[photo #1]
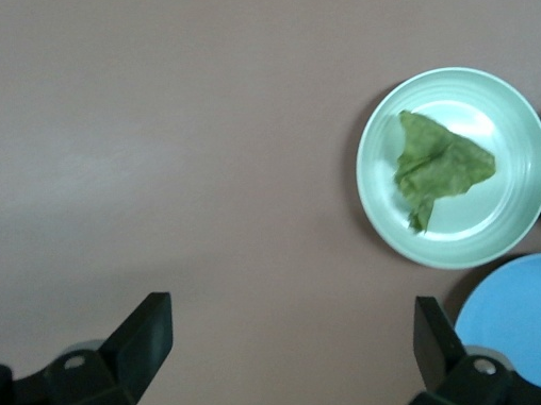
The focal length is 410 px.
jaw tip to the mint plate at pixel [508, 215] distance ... 32.6 cm.
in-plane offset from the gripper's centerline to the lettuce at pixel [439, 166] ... 12.6 cm to the right, 3.5 cm up.
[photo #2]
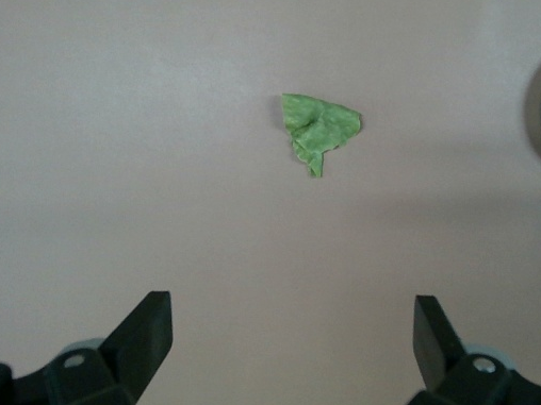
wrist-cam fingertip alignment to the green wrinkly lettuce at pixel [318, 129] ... 0.9 cm to the right, 6.9 cm up.
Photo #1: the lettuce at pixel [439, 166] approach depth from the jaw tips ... 24.2 cm.
